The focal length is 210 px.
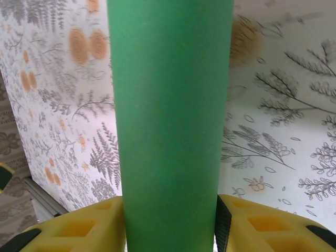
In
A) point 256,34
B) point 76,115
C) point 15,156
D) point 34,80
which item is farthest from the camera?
point 15,156

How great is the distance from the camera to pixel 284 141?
4.93 inches

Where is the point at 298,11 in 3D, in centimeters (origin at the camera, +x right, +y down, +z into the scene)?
(6.6, -5.8, 10.3)

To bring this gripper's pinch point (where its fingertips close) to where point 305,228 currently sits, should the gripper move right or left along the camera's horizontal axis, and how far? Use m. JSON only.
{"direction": "right", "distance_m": 0.039}

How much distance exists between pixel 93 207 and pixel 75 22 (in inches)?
8.87

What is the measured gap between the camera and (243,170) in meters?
0.15

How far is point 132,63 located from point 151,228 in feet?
0.16

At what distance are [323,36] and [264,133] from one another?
6.0 cm

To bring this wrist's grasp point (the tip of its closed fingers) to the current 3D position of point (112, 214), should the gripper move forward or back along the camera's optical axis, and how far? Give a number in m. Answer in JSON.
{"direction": "back", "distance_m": 0.022}

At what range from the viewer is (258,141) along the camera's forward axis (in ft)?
0.45

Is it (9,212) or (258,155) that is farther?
(9,212)

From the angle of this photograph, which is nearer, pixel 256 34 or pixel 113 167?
pixel 256 34

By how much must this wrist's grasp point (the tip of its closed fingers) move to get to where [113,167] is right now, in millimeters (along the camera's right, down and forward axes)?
(-72, 18, 170)

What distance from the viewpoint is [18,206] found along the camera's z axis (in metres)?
0.63

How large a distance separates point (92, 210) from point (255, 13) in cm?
12.9

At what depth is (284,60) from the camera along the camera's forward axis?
11.3 centimetres

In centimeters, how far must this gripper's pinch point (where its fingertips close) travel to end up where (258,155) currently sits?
7.6

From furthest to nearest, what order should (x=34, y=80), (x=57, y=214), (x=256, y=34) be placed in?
(x=57, y=214)
(x=34, y=80)
(x=256, y=34)

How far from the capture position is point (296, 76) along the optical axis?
11.2 centimetres

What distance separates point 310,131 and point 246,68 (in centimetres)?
5.2

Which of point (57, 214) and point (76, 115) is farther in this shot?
point (57, 214)

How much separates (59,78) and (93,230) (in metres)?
0.28

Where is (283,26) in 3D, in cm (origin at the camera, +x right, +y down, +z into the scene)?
(6.1, -5.4, 10.9)

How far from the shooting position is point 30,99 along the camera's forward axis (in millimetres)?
391

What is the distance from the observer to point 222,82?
5.9cm

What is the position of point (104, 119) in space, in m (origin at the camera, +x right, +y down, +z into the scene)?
(-0.078, -0.007, 0.246)

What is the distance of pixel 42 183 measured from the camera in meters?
0.51
